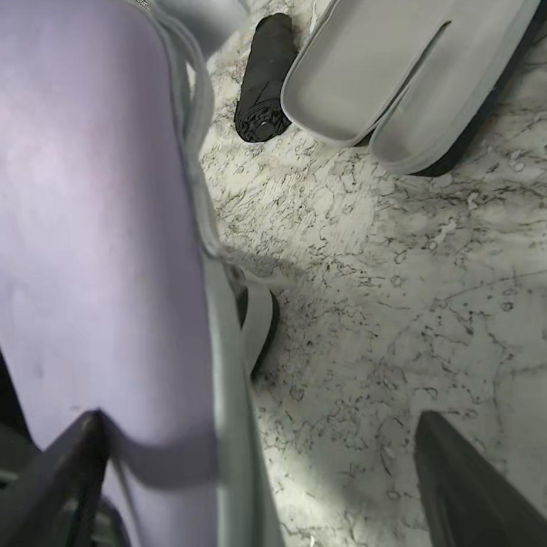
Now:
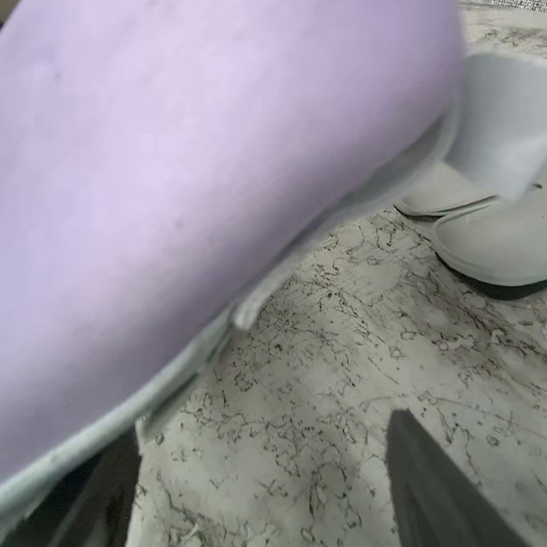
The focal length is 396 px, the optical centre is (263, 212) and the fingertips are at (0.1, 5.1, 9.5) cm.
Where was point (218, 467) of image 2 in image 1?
[308, 478]
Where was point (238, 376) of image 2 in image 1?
[291, 390]
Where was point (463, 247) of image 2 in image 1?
[409, 138]
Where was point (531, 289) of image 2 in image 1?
[475, 131]
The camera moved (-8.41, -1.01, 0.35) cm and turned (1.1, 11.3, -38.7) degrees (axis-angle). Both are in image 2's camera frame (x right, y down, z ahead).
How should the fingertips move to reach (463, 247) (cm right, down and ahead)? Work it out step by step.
Match in image 1: (409, 138)
Lens distortion: small
With the camera's turn undone = (409, 138) rotated by (-1.1, -11.3, 38.7) degrees = (341, 226)
Parallax in x = 341 − 463 = -122 px
Pixels from centre = 341 − 263 = 78 px
Depth = (focal length × move right − pixels from centre × move ahead) ÷ parallax = (396 × (-8.41) − 78 × 0.35) ÷ (-122) = (-3330.36 − 27.3) ÷ (-122) = -3357.66 ÷ (-122) = 27.5 cm
Right of the camera = (x − centre x) × depth ÷ focal length = (463 − 263) × 27.5 ÷ 396 = 13.9 cm
Down from the camera = (y − centre y) × depth ÷ focal length = (247 − 212) × 27.5 ÷ 396 = 2.4 cm
Offset = (right, down, depth) − fingertips = (13.9, 2.4, 27.5) − (0.1, 5.1, 9.5) = (13.8, -2.7, 18.0) cm
Between the fingers? no
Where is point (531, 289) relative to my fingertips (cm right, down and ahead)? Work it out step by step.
Match in image 1: (475, 131)
Lens distortion: small
With the camera's turn undone = (475, 131) rotated by (-1.1, -11.3, 38.7) degrees = (389, 258)
Parallax in x = 389 − 531 = -142 px
Pixels from centre = 389 − 263 = 126 px
Depth = (focal length × move right − pixels from centre × move ahead) ÷ parallax = (396 × (-8.41) − 126 × 0.35) ÷ (-142) = (-3330.36 − 44.1) ÷ (-142) = -3374.46 ÷ (-142) = 23.8 cm
Right of the camera ≈ 16.2 cm
Down from the camera ≈ 4.3 cm
Offset = (right, down, depth) − fingertips = (16.2, 4.3, 23.8) − (0.1, 5.1, 9.5) = (16.1, -0.8, 14.3) cm
Between the fingers? no
